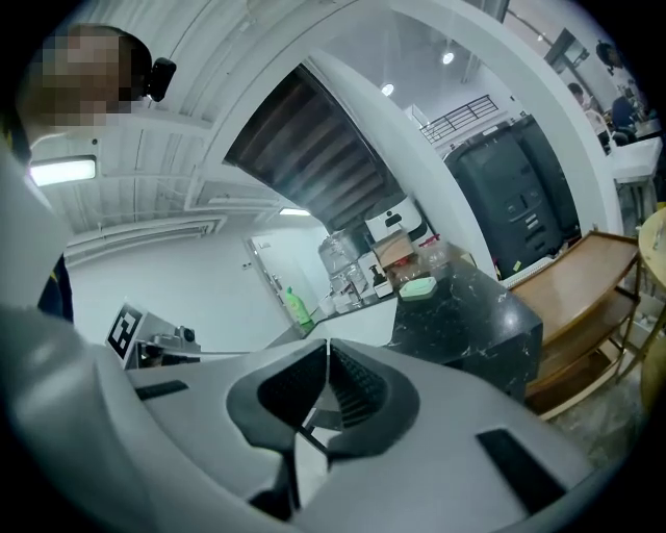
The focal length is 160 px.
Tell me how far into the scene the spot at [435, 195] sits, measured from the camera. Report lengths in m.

About 0.819m.

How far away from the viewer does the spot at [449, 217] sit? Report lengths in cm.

About 79.3cm.

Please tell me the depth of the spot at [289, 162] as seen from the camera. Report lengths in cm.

About 174.0cm.

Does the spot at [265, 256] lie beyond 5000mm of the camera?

No.

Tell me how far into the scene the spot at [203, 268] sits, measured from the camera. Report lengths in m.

About 1.965m.

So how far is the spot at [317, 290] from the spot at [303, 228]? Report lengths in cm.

About 184.8cm.

